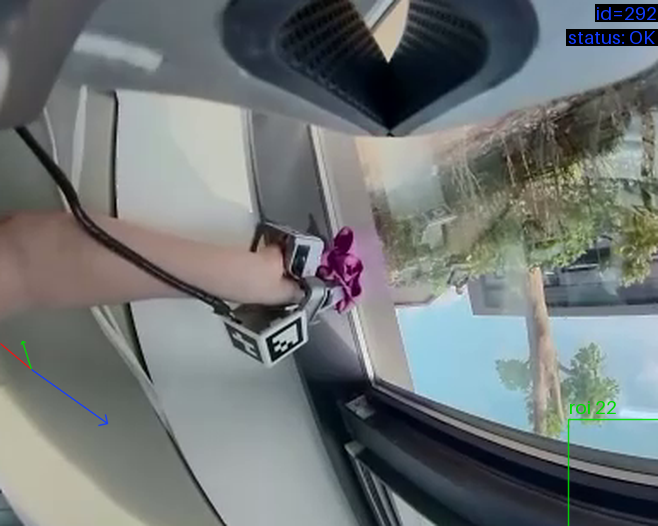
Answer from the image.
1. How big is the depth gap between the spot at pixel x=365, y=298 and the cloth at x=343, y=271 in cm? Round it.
Roughly 10 centimetres.
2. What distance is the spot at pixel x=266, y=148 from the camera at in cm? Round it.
48 centimetres, roughly.
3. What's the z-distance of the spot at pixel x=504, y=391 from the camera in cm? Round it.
That's 25 centimetres.
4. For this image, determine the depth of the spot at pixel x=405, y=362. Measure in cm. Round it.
The camera is 43 centimetres from the spot at pixel x=405, y=362.
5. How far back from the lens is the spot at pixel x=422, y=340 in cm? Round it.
Maybe 39 centimetres.
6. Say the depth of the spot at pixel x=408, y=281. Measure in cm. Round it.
Estimated at 40 centimetres.
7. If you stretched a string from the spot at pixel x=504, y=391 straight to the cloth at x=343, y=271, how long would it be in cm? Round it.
29 centimetres or so.
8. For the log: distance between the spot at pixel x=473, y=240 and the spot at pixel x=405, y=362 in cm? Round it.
About 25 centimetres apart.
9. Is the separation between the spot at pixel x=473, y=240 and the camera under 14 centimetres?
no
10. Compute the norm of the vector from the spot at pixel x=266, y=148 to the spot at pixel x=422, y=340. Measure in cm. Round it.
It's about 45 centimetres.
